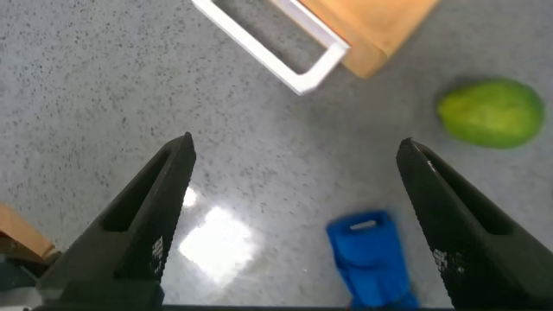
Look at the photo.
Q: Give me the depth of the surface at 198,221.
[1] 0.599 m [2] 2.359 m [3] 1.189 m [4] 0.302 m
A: 4
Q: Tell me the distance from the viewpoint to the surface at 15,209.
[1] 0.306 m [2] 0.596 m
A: 1
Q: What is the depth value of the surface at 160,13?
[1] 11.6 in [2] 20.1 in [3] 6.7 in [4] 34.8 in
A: 1
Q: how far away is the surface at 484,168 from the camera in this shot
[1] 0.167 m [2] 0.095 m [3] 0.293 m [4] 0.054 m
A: 3
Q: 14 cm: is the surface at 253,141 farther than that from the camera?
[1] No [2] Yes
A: 2
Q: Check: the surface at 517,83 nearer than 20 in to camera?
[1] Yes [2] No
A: 1
